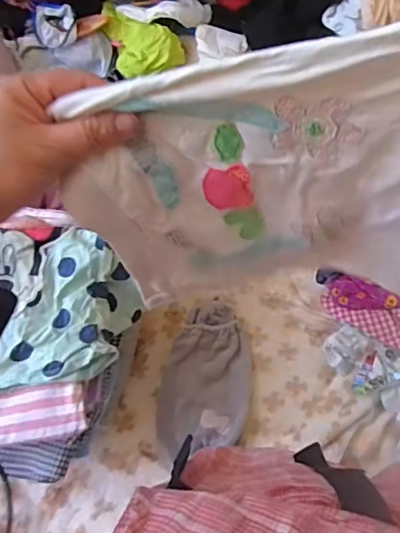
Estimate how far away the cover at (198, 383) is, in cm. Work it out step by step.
Opposite edges: (204, 304), (203, 448)
Actual size ≈ 22.7 cm
Size in the image = √((204 − 203)² + (448 − 304)²) = 144 px
Focal length ≈ 530 px
Depth = focal length × actual size ÷ size in the image = 530 × 22.7 ÷ 144 = 83.5 cm
